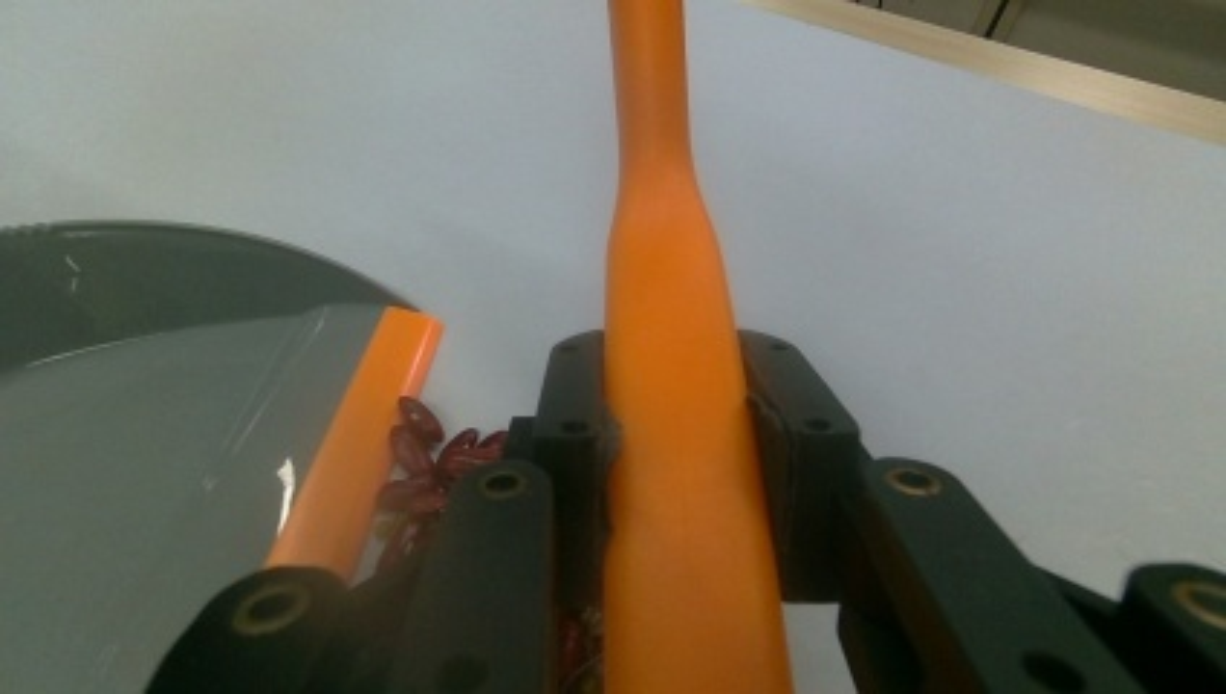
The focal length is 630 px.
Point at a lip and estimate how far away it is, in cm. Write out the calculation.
Location: (357, 435)
Edges: (328, 431), (391, 461)
Apparent size = √((391 - 328)² + (461 - 431)²) = 70 px
Actual size ≈ 1.9 cm
Distance from the camera = focal length · actual size / apparent size = 630 · 1.9 / 70 = 17.1 cm
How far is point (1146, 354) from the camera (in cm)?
19.4
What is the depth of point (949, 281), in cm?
21.1
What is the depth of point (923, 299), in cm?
20.5
